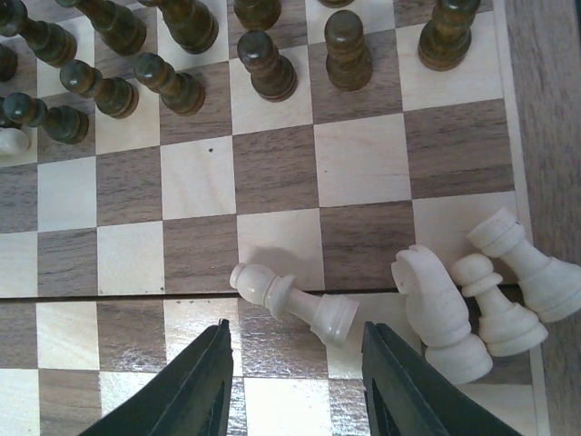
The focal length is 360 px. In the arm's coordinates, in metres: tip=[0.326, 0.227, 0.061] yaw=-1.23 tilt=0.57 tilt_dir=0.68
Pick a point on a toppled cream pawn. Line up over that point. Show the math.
Toppled cream pawn: pixel (290, 299)
Spot straight below the gripper: (307, 329)
Offset right in the picture ≈ -0.005 m
Offset up in the picture ≈ 0.009 m
Picture right, in the arm's axes = (cos(yaw), sin(yaw)) = (cos(-1.23), sin(-1.23)) = (0.334, -0.942)
Picture up, in the arm's axes = (-sin(yaw), cos(yaw)) = (0.942, 0.334)
Move = offset right · picture right + offset up · picture up = -0.005 · (0.334, -0.942) + 0.009 · (0.942, 0.334) = (0.007, 0.008) m
Target = tip + move = (0.326, 0.227) + (0.007, 0.008) = (0.333, 0.235) m
Distance to move = √(0.007² + 0.008²) = 0.011 m
Lined up before moving (within 0.02 m)? 0.011 < 0.02, so yes
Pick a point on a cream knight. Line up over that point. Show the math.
Cream knight: pixel (436, 309)
Spot straight below the gripper: (307, 329)
Offset right in the picture ≈ 0.037 m
Offset up in the picture ≈ 0.009 m
Picture right, in the arm's axes = (cos(yaw), sin(yaw)) = (cos(-1.23), sin(-1.23)) = (0.334, -0.942)
Picture up, in the arm's axes = (-sin(yaw), cos(yaw)) = (0.942, 0.334)
Move = offset right · picture right + offset up · picture up = 0.037 · (0.334, -0.942) + 0.009 · (0.942, 0.334) = (0.021, -0.032) m
Target = tip + move = (0.326, 0.227) + (0.021, -0.032) = (0.347, 0.195) m
Distance to move = √(0.021² + (-0.032)²) = 0.038 m
Lined up before moving (within 0.02 m)? 0.038 ≥ 0.02, so no
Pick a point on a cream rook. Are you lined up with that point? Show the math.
Cream rook: pixel (527, 262)
Spot straight below the gripper: (307, 329)
Offset right in the picture ≈ 0.062 m
Offset up in the picture ≈ 0.022 m
Picture right, in the arm's axes = (cos(yaw), sin(yaw)) = (cos(-1.23), sin(-1.23)) = (0.334, -0.942)
Picture up, in the arm's axes = (-sin(yaw), cos(yaw)) = (0.942, 0.334)
Move = offset right · picture right + offset up · picture up = 0.062 · (0.334, -0.942) + 0.022 · (0.942, 0.334) = (0.041, -0.051) m
Target = tip + move = (0.326, 0.227) + (0.041, -0.051) = (0.367, 0.176) m
Distance to move = √(0.041² + (-0.051)²) = 0.065 m
Lined up (within 0.02 m)? 0.065 ≥ 0.02, so no
